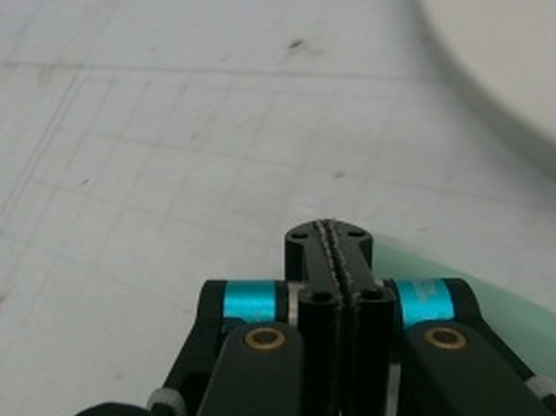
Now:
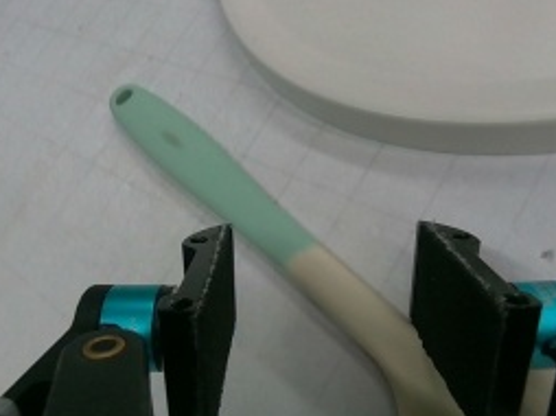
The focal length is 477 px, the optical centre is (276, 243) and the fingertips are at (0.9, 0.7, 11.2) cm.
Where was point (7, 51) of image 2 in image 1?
[84, 178]
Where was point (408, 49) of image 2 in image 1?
out of view
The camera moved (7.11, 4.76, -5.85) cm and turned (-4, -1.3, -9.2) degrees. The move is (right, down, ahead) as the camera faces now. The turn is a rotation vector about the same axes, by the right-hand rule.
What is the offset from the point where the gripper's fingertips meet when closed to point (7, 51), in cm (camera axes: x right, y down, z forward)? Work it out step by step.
Same point in image 1: (84, 178)
Lens distortion: small
With the camera's turn undone = (84, 178) rotated by (4, 1.3, 9.2) degrees = (109, 115)
Shift in x = 109 − 7 = 102 px
Pixels from centre = 109 − 276 = -167 px
Depth = (focal length × move right − pixels from centre × move ahead) / shift = (477 × 7.11 − (-167) × (-5.85)) / 102 = (3391.47 − 976.95) / 102 = 2414.52 / 102 = 23.7 cm
Right of the camera = (x − centre x) × depth / focal length = (7 − 276) × 23.7 / 477 = -13.4 cm
Down from the camera = (y − centre y) × depth / focal length = (51 − 243) × 23.7 / 477 = -9.5 cm
From the fingertips = (right, down, depth) − fingertips = (-13.4, -9.5, 23.7) − (0.9, 0.7, 11.2) = (-14.3, -10.2, 12.5) cm
Is that point where the fingertips would close? no
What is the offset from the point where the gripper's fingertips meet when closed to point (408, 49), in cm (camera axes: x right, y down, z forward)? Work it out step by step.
Same point in image 1: out of view, so can't triangulate
Depth ≈ 11.9 cm
Right of the camera = (x − centre x) × depth / focal length = (408 − 276) × 11.9 / 477 = 3.3 cm
Down from the camera = (y − centre y) × depth / focal length = (49 − 243) × 11.9 / 477 = -4.8 cm
From the fingertips = (right, down, depth) − fingertips = (3.3, -4.8, 11.9) − (0.9, 0.7, 11.2) = (2.4, -5.5, 0.7) cm
Is that point where the fingertips would close? no
